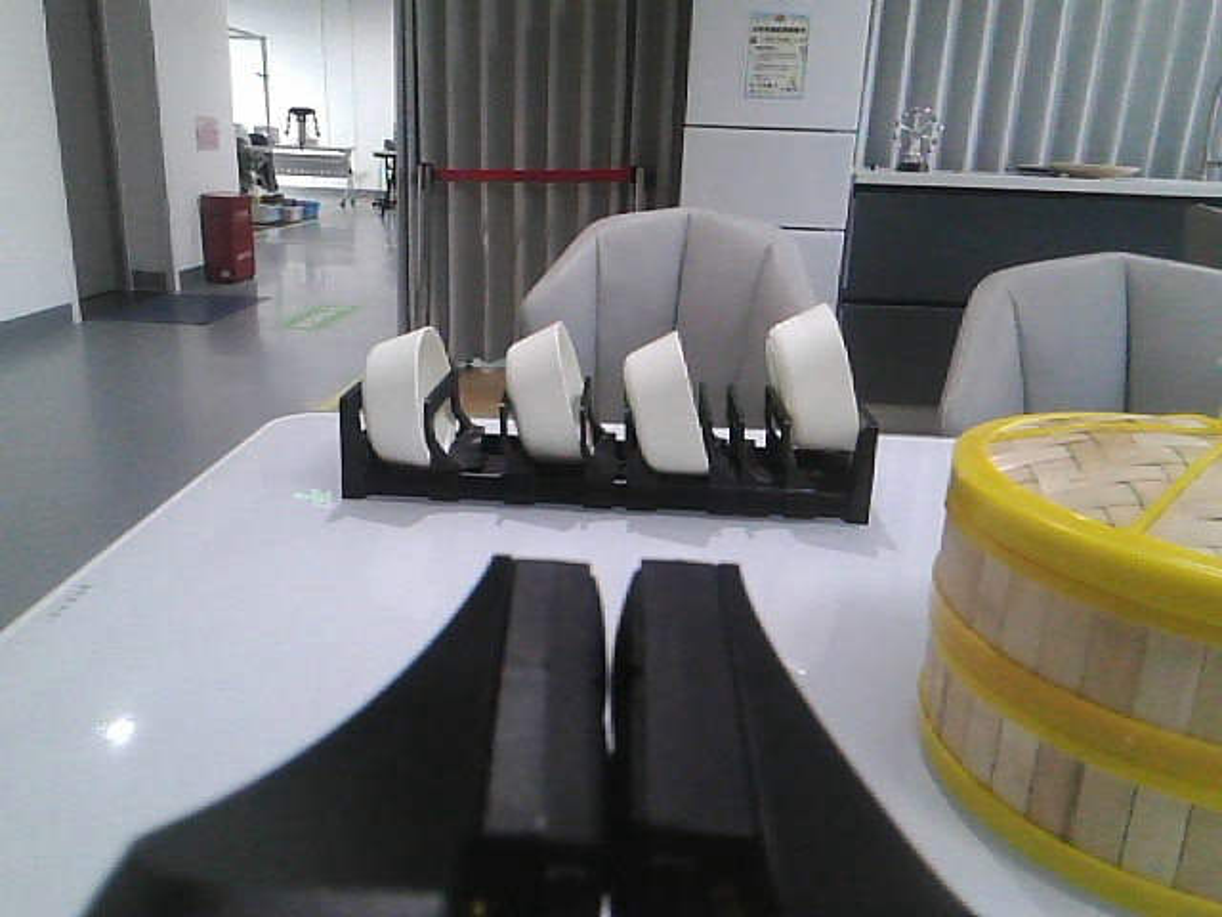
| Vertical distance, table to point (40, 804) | 0 centimetres |
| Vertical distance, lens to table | 27 centimetres |
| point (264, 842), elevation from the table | 22 centimetres |
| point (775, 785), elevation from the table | 22 centimetres |
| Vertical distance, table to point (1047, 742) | 5 centimetres |
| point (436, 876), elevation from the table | 22 centimetres |
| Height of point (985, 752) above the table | 3 centimetres |
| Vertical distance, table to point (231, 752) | 0 centimetres |
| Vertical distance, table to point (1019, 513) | 14 centimetres |
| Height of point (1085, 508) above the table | 14 centimetres |
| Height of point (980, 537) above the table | 12 centimetres |
